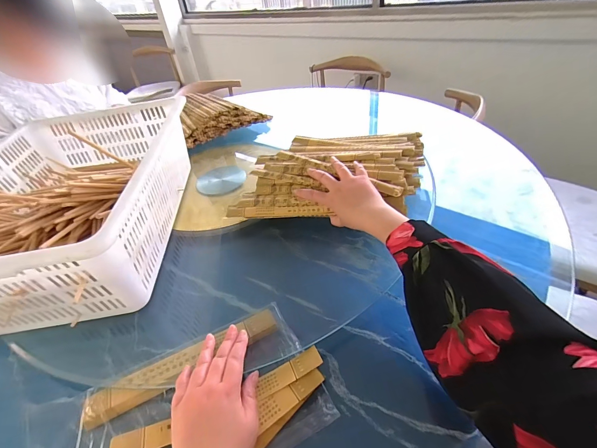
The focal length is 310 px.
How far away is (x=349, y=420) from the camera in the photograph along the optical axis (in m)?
0.36

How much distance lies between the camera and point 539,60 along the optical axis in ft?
3.60

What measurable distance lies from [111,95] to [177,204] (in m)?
0.73

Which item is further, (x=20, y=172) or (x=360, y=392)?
(x=20, y=172)

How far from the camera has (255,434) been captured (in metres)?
0.34

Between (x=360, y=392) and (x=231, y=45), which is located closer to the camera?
(x=360, y=392)

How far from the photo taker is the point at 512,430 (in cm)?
28.0

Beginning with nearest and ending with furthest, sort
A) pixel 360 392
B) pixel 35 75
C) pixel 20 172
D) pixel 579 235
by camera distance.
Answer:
pixel 360 392 < pixel 20 172 < pixel 579 235 < pixel 35 75

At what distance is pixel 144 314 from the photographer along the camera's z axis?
498mm

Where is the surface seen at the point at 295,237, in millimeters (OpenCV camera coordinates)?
(-6, 25, 600)

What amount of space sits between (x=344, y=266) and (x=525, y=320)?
11.31 inches

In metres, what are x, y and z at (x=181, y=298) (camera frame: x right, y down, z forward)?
(-0.219, 0.139, 0.579)

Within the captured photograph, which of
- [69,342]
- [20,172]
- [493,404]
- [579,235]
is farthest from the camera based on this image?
[579,235]

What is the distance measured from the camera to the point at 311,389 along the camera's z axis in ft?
1.24

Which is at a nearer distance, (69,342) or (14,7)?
(69,342)

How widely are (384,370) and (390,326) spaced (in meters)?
0.06

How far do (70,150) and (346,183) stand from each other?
25.69 inches

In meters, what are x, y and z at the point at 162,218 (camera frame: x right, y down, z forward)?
(-0.244, -0.010, 0.557)

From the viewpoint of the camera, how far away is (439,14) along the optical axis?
1.25 meters

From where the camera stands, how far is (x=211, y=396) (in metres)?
0.34

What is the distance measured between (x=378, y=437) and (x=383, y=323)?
0.14 m

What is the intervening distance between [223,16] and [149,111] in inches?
60.30

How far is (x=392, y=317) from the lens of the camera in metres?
0.46
